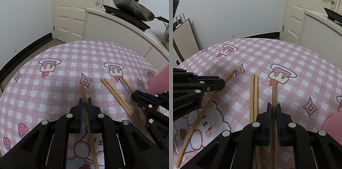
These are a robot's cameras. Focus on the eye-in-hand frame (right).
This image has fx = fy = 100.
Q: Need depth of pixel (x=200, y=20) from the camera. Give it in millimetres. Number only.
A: 956
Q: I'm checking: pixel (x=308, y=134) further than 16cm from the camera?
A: no
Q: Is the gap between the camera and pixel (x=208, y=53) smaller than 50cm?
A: yes
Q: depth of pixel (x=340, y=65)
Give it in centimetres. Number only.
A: 24.8
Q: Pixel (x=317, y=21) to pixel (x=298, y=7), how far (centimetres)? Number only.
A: 92.0
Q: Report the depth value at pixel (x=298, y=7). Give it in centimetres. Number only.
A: 83.6
